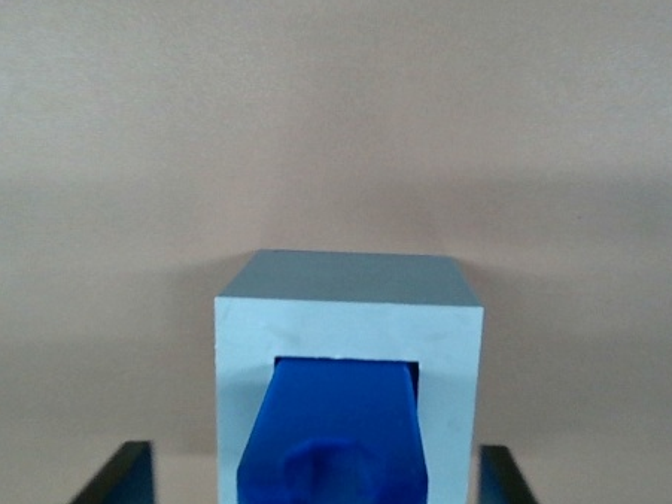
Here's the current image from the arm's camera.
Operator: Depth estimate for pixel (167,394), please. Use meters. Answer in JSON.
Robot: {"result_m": 0.287}
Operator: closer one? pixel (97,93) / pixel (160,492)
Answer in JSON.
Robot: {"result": "pixel (97,93)"}
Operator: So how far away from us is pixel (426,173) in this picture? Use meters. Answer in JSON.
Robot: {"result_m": 0.260}
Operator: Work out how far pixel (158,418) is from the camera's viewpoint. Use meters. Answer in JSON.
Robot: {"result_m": 0.290}
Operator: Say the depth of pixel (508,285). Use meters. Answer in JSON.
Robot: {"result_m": 0.269}
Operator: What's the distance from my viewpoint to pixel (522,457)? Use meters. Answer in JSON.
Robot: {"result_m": 0.287}
